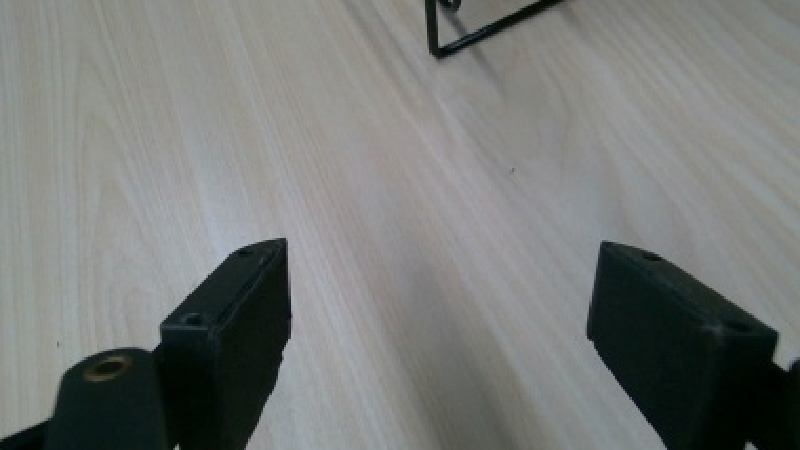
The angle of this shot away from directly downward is 24°.
